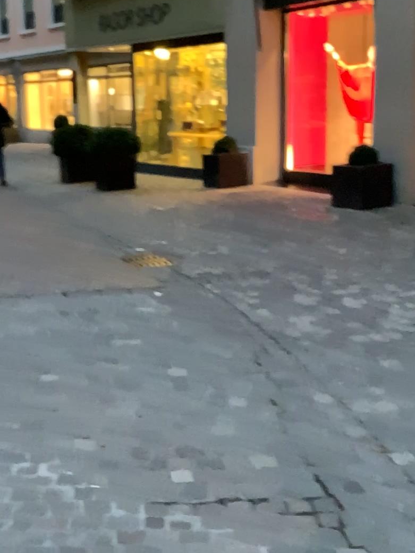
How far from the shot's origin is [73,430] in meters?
3.40

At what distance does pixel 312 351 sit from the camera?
4.52 meters

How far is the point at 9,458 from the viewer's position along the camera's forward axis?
312cm

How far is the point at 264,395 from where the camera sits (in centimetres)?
388

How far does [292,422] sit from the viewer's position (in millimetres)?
3554

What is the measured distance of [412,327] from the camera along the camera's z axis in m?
4.92

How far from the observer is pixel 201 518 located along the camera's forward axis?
273 centimetres

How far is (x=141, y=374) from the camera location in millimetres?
4105

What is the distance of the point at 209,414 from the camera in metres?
3.62
